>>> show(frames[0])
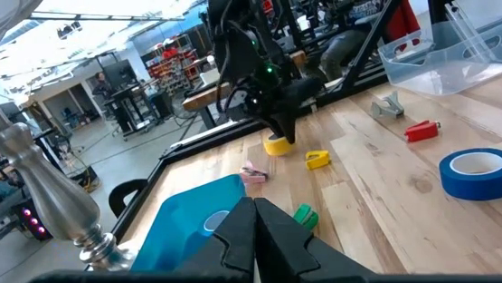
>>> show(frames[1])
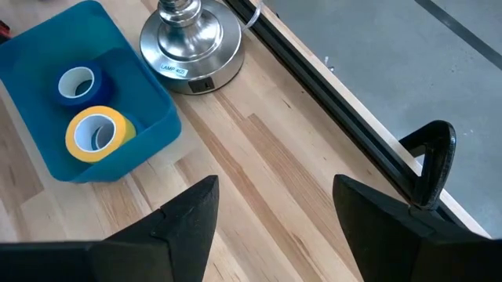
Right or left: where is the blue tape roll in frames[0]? Right
